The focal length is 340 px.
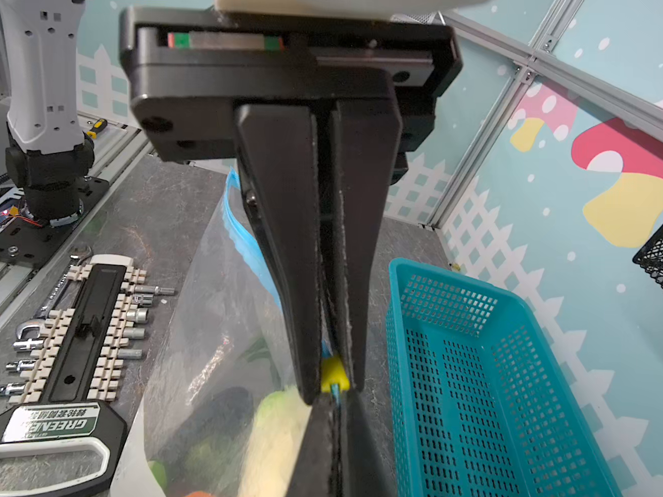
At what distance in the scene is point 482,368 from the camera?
59.9 cm

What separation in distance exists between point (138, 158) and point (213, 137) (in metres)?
0.711

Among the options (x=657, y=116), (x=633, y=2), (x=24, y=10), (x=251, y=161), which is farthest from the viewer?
(x=633, y=2)

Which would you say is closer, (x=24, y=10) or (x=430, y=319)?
(x=24, y=10)

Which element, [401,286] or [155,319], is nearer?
[155,319]

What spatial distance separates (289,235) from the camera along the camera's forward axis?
3.68 inches

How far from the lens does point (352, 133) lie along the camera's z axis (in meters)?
0.094

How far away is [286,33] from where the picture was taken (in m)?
0.096

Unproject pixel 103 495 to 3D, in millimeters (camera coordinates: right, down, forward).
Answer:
(-216, 218, 343)

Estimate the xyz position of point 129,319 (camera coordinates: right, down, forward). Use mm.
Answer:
(-262, 86, 454)

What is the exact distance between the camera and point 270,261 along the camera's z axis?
10.6 centimetres

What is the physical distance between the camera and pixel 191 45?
0.087 m

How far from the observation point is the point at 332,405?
0.088 meters

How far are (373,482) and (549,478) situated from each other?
539 millimetres

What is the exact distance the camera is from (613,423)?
1.481ft

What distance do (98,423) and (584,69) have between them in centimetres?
86.7

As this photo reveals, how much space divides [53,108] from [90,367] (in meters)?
0.279

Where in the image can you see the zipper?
(235,232)
